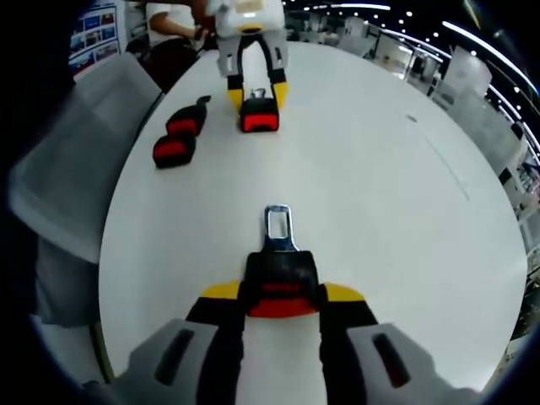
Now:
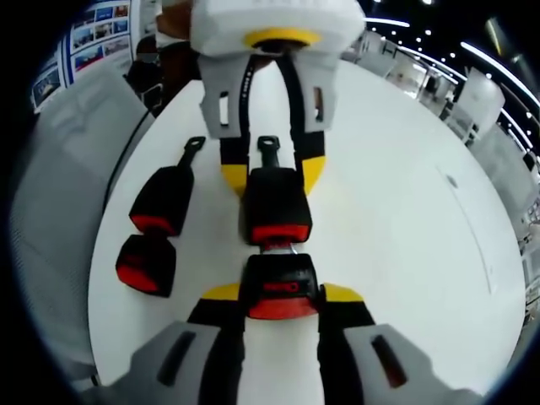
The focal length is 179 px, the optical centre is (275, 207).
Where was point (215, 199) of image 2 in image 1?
[221, 119]
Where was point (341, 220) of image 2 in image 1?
[304, 122]
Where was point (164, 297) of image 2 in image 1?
[186, 165]
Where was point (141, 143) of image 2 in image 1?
[159, 107]
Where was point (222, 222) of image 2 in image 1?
[227, 127]
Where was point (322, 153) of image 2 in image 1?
[284, 80]
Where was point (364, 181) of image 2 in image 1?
[323, 108]
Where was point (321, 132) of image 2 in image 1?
[282, 69]
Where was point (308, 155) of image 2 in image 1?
[276, 81]
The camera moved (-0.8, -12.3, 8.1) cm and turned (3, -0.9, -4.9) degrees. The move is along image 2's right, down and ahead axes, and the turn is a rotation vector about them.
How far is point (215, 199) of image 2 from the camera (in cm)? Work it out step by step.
Same point in image 1: (221, 119)
Lens distortion: too large to triangulate
Depth ≈ 17.5 cm
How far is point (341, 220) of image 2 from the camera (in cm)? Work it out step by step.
Same point in image 1: (304, 122)
Lens distortion: too large to triangulate
Depth ≈ 17.0 cm
